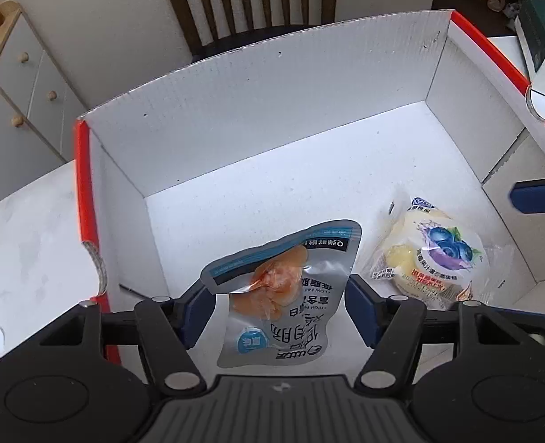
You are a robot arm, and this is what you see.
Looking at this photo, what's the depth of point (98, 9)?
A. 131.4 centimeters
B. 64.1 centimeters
B.

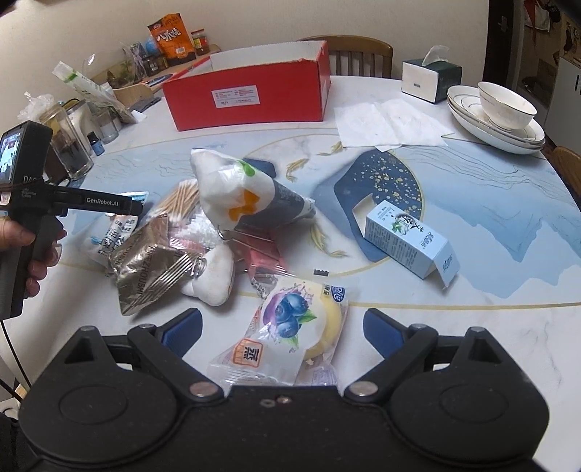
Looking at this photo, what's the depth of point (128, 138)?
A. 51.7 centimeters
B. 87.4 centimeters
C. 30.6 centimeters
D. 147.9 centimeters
A.

